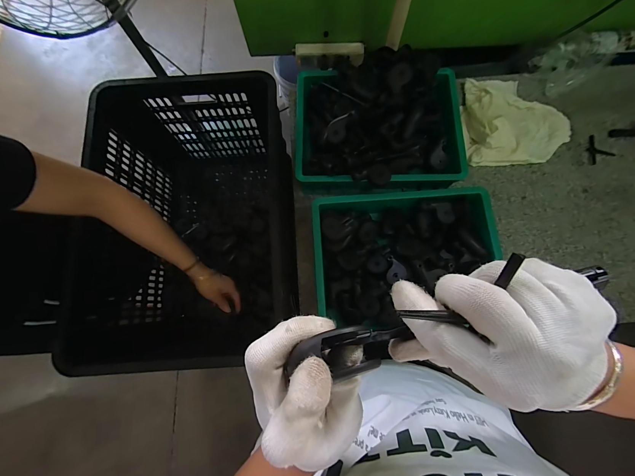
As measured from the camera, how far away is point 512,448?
0.255 meters

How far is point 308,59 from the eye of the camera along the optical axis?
711 mm

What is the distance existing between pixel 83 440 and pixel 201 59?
6.278ft

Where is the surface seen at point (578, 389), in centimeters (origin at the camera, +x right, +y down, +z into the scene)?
(15.5, 9.0, 16.8)

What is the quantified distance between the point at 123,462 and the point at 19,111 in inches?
70.23

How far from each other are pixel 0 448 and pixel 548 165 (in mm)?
2138

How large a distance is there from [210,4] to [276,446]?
222.7 centimetres

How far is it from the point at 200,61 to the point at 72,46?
0.648m

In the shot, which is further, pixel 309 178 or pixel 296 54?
pixel 296 54

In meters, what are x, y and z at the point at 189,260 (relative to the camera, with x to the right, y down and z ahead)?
(-0.252, 0.044, 0.554)

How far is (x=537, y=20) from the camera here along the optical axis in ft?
2.151

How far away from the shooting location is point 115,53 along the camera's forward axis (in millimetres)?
1576

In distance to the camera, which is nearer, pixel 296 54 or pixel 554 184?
pixel 554 184

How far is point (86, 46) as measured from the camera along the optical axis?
1473 mm

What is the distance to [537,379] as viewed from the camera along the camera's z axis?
0.443 feet

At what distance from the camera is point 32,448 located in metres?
1.249

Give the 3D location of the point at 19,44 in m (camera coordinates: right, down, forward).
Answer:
(-1.615, -1.049, 1.530)

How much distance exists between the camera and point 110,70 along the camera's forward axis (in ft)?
5.030

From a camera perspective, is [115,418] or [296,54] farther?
[115,418]

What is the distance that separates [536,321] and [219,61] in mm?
1889

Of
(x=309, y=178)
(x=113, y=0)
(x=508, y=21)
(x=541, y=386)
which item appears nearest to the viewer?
(x=541, y=386)

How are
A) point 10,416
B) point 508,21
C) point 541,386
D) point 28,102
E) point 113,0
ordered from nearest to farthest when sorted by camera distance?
point 541,386, point 508,21, point 113,0, point 10,416, point 28,102

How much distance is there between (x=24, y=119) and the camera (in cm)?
144.9
